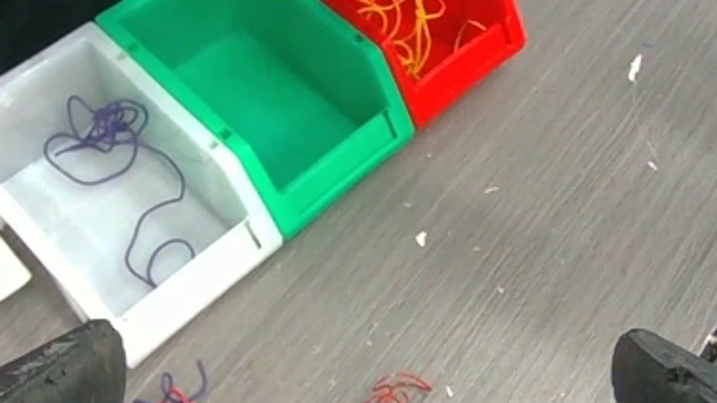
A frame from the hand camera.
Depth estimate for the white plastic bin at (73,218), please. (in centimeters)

About 53.9cm.

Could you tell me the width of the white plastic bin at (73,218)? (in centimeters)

About 11.9cm.

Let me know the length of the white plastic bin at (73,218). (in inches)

About 7.3in.

